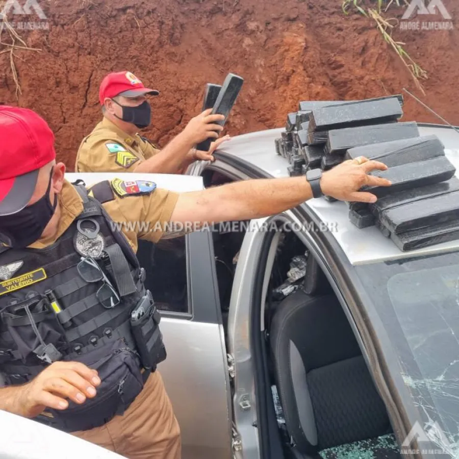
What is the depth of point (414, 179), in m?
1.31
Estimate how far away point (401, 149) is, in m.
1.37
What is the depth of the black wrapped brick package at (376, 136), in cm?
147.9
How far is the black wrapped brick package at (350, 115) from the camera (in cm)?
154.7
